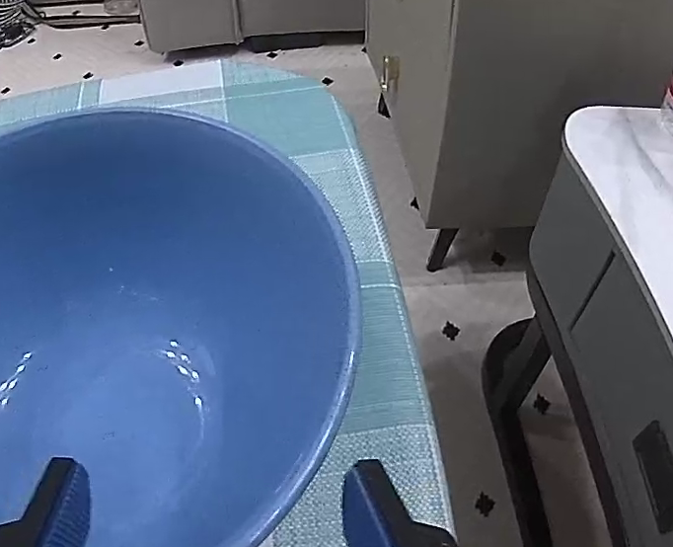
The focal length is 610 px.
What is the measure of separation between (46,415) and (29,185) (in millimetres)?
82

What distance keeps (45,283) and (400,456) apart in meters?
0.14

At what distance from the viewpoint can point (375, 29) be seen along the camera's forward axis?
0.88 m

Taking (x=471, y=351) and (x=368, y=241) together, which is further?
(x=471, y=351)

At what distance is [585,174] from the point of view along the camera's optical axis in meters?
0.45

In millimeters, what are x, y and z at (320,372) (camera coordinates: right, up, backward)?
(-4, -23, -143)

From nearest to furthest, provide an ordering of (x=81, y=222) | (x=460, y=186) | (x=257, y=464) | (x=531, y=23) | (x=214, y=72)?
(x=257, y=464) < (x=81, y=222) < (x=214, y=72) < (x=531, y=23) < (x=460, y=186)

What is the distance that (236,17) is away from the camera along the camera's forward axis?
3.642ft

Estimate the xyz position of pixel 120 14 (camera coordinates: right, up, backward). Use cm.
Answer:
(-49.9, 65.1, -132.5)

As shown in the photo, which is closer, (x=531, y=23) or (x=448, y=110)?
(x=531, y=23)

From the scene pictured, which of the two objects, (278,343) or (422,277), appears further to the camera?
(422,277)

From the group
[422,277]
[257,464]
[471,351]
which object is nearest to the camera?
[257,464]

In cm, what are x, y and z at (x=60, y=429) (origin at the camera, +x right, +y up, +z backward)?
(-9.4, -5.4, -18.9)

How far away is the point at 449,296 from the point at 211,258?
2.163 ft

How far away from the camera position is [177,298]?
20.3cm

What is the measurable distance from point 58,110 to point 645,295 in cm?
40.3

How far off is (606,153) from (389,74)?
1.359 feet

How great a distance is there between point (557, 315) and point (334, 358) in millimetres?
440

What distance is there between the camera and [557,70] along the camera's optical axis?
21.84 inches

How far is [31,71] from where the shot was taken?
46.64 inches

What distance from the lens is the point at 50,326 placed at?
0.665 ft

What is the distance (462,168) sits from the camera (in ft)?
2.15

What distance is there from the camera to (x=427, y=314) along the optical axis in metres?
0.80
